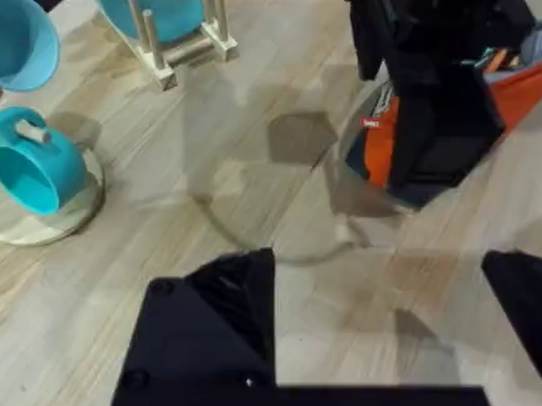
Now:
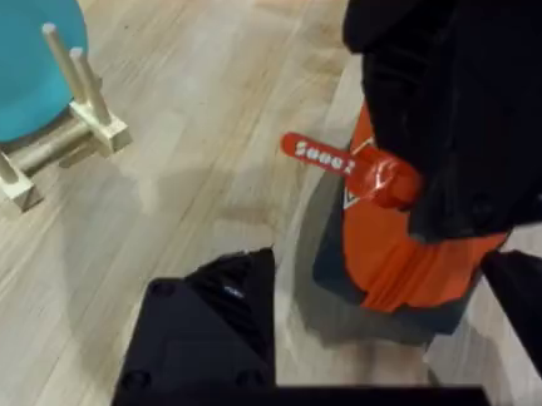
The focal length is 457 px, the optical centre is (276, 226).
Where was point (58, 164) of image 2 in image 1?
[188, 64]
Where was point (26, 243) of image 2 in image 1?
[164, 110]
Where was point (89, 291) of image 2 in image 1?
[200, 145]
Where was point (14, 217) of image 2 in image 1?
[157, 93]
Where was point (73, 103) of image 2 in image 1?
[203, 23]
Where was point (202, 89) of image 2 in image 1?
[293, 27]
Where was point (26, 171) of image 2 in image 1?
[170, 63]
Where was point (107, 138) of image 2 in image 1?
[223, 50]
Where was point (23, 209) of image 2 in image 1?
[163, 89]
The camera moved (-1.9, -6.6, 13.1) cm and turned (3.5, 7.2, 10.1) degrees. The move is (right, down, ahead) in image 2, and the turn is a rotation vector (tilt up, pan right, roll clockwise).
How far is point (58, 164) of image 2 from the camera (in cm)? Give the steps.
In image 1: (188, 64)
Lens distortion: small
Without the rotation = (188, 64) rotated by (-3.5, -7.2, -10.1) degrees = (104, 113)
Shift in y = 113 - 164 = -51 px
Pixels from centre = 113 - 226 = -113 px
Depth = (focal length · move down - pixels from centre · move ahead) / shift = (457 · (-6.6) - (-113) · 13.1) / (-51) = (-3016.2 - (-1480.3)) / (-51) = -1535.9 / (-51) = 30.1 cm
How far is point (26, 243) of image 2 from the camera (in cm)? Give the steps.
In image 1: (164, 110)
Lens distortion: small
Without the rotation = (164, 110) rotated by (-3.5, -7.2, -10.1) degrees = (86, 162)
Shift in y = 162 - 243 = -81 px
Pixels from centre = 162 - 226 = -64 px
Depth = (focal length · move down - pixels from centre · move ahead) / shift = (457 · (-6.6) - (-64) · 13.1) / (-81) = (-3016.2 - (-838.4)) / (-81) = -2177.8 / (-81) = 26.9 cm
